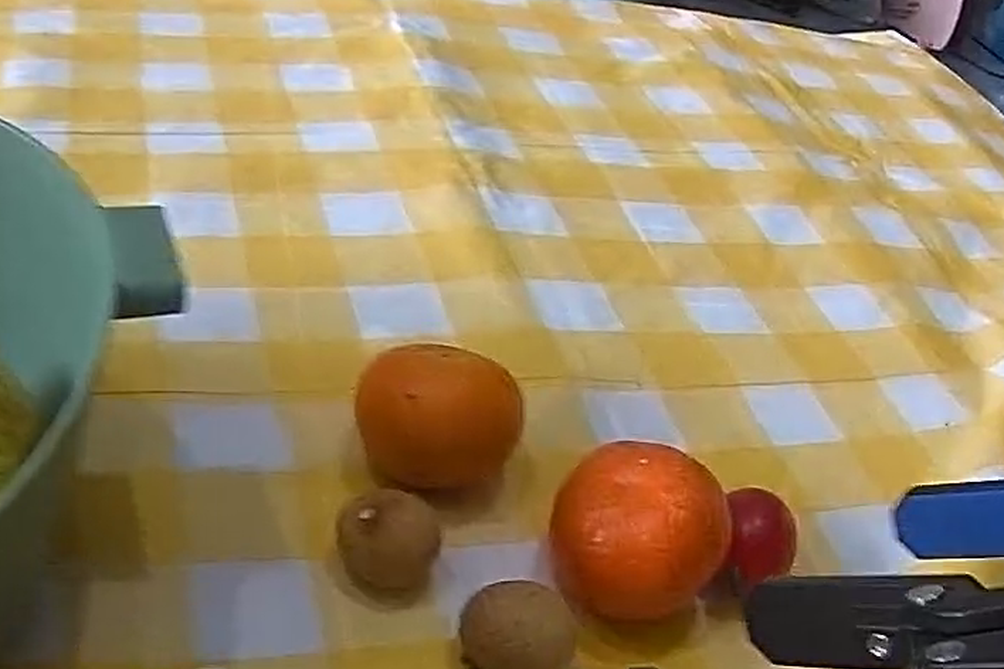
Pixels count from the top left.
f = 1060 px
The orange near (637, 533) measures 1.7 inches across.
From the viewpoint of this photo, the orange near (637, 533) is 9.7 inches away.
Taking depth into account, the red tomato near (763, 533) and the orange near (637, 533) are 1.9 inches apart.
